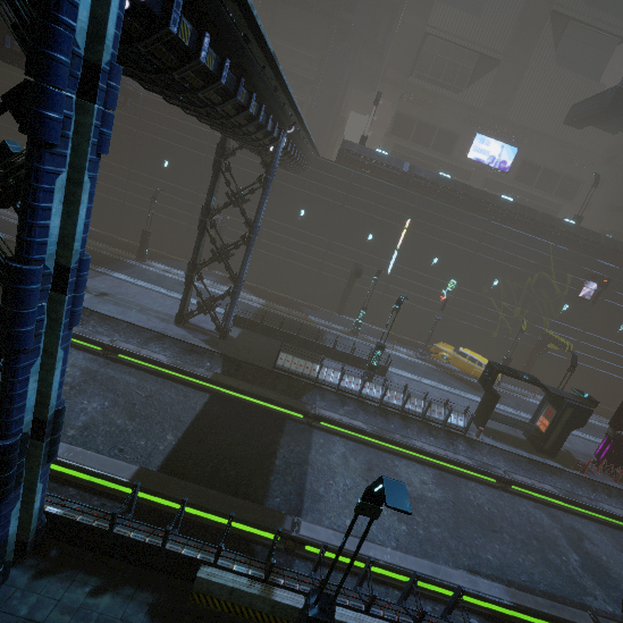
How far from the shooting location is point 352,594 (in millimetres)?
8908

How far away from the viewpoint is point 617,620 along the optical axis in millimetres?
12467

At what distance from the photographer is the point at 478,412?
20722 mm

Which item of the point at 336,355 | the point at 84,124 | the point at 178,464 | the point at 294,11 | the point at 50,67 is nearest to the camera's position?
the point at 50,67

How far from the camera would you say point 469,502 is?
15.9 m

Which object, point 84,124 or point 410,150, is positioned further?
point 410,150

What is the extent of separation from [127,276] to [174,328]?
7.62 meters

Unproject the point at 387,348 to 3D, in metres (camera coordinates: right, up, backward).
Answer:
(6.00, -2.93, -28.26)

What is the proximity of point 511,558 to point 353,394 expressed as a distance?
361 inches

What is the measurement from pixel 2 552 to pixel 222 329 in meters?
13.6

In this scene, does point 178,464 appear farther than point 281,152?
No

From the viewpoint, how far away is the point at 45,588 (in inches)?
299

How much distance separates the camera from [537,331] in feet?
104

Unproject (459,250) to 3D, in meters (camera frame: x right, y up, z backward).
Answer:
(12.65, 5.24, -30.47)

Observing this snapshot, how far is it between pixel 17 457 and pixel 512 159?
163 feet

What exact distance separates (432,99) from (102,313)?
42.4m

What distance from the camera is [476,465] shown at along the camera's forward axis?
17.4 m

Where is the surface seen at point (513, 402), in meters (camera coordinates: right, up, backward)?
(14.88, -6.67, -26.18)

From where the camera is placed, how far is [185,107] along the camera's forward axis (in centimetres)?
1142

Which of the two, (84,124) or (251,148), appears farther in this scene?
(251,148)

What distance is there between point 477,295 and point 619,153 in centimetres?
3215

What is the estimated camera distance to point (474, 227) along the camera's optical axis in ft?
98.2

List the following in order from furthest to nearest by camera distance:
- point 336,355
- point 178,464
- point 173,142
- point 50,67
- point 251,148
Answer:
point 173,142, point 336,355, point 251,148, point 178,464, point 50,67
